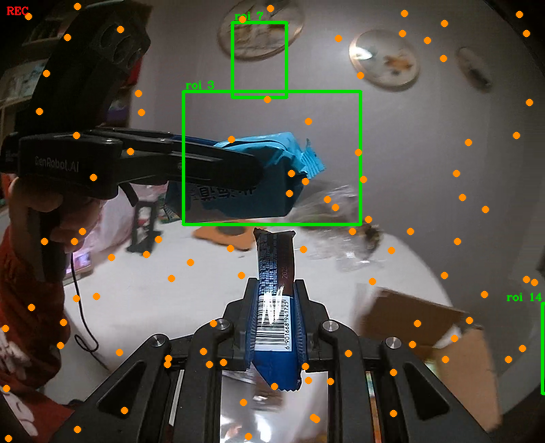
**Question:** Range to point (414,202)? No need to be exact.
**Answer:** Close to 104 centimetres.

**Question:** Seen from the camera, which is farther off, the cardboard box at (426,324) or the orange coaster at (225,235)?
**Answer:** That would be the orange coaster.

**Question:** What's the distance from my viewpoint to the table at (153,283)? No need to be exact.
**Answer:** Estimated at 39 centimetres.

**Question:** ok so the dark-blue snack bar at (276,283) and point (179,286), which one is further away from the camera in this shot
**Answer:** Farther: point (179,286)

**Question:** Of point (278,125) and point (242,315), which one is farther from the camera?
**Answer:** Farther: point (278,125)

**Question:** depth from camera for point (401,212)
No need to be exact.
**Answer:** The depth is 110 centimetres.

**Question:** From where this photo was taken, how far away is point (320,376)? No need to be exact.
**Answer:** It's 26 centimetres away.

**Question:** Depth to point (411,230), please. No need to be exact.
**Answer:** About 111 centimetres from the camera.

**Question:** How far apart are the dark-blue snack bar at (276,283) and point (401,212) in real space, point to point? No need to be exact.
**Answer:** Somewhere around 126 centimetres.

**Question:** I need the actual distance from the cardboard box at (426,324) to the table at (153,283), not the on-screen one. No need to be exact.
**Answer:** About 49 centimetres, straight-line.

